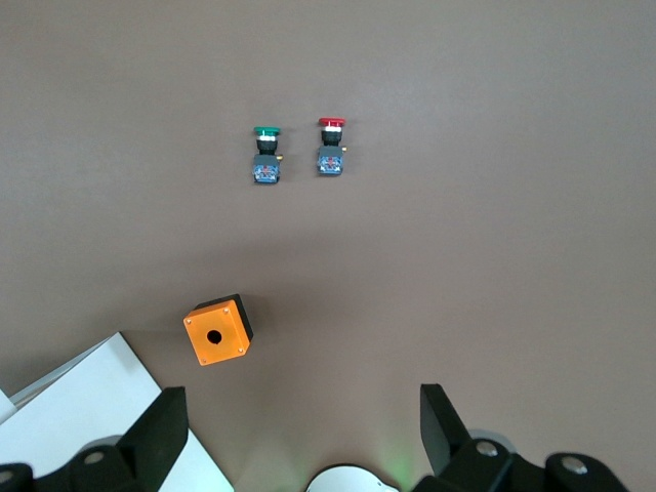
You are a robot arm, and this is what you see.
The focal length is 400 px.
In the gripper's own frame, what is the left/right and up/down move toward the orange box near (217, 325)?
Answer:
14.9cm left; 10.1cm down.
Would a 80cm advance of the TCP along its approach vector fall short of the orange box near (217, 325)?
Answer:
No.
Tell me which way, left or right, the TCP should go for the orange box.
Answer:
Left.
